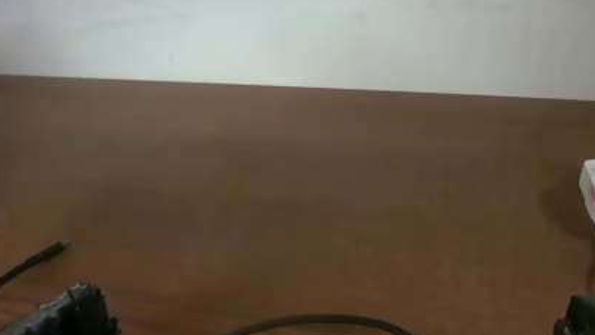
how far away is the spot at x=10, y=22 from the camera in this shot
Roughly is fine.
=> 0.70m
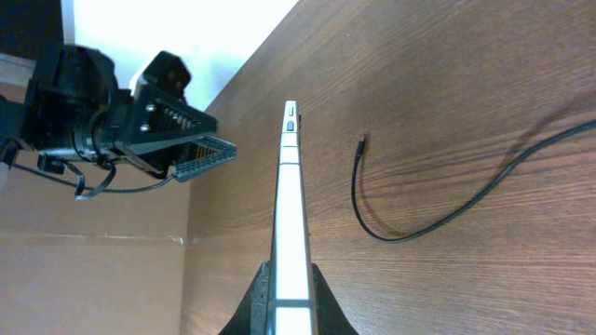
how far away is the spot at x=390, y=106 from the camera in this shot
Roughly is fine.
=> 0.36m
